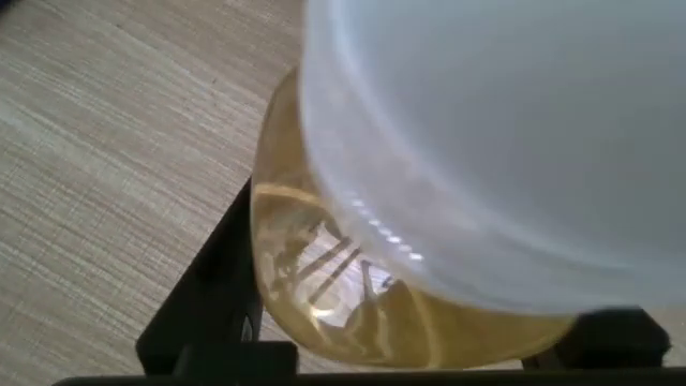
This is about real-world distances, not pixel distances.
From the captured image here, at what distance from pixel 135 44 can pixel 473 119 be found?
0.698 feet

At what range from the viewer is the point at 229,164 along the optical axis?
20.2 cm

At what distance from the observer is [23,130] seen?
202 millimetres

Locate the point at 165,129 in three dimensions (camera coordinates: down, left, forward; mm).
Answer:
(-37, 104, 206)

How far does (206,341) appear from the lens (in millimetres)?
68

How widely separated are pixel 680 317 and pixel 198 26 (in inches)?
13.03

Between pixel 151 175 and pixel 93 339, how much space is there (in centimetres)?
8.9

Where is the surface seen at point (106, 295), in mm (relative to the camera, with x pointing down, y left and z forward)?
(54, 124, 182)

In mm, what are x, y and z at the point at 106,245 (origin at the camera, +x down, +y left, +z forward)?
(29, 128, 188)

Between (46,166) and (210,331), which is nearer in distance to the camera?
(210,331)

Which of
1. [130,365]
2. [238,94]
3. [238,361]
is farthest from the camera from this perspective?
[238,94]

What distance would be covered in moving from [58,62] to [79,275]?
13.2 centimetres

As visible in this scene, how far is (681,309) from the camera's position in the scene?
0.192 meters

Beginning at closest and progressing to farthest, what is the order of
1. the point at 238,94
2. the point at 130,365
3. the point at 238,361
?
the point at 238,361 → the point at 130,365 → the point at 238,94

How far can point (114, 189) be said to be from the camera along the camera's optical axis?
7.71 inches

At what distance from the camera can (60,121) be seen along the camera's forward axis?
20.4cm

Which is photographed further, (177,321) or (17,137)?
(17,137)

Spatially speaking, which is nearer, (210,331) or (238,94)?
(210,331)

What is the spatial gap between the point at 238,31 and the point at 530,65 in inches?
7.10

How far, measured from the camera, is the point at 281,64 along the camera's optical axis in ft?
0.720

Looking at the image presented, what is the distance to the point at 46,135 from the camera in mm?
202

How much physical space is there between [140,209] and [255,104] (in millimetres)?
89

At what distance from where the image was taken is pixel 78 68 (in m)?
0.213
